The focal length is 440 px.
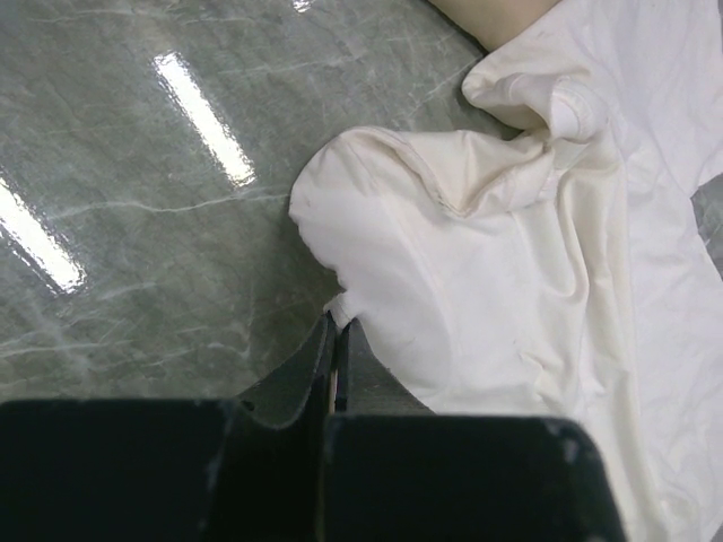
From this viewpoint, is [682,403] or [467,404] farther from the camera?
[682,403]

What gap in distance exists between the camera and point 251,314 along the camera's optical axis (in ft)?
0.852

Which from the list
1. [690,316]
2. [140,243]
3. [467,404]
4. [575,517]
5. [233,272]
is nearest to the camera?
[575,517]

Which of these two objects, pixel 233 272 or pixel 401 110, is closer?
pixel 233 272

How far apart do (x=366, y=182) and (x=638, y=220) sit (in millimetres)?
276

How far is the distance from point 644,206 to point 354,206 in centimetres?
28.8

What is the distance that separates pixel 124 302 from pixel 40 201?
0.061 metres

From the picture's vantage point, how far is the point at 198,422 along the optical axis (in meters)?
0.033

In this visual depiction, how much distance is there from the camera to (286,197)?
257mm

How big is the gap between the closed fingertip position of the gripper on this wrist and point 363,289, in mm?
75

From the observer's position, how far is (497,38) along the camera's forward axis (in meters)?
0.275

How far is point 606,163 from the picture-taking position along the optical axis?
318 millimetres

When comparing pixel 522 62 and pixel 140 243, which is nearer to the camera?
pixel 140 243

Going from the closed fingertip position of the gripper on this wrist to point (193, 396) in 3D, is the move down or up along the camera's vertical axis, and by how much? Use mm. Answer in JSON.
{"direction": "down", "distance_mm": 53}

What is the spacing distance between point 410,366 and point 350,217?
86mm

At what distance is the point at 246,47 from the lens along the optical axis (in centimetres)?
23.6

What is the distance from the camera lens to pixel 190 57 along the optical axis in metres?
0.225

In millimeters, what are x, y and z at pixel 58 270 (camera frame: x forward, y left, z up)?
(216, 149, 2)

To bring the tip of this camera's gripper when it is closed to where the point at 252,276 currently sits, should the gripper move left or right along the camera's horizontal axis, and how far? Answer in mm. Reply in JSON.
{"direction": "left", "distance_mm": 56}

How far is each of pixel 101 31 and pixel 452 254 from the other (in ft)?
0.729

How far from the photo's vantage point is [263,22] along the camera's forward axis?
0.237 m

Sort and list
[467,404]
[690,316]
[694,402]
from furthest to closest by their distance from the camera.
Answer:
[694,402]
[690,316]
[467,404]

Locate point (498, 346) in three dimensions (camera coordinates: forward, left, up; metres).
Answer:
(0.313, -0.098, -0.051)

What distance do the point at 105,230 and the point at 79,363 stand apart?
7.0cm

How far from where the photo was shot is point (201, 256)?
243mm

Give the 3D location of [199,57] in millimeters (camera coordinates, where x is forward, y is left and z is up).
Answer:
(227, 83, 112)

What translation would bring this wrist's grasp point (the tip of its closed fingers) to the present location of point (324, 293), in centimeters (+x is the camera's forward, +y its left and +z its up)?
(12.8, 1.6, 0.6)
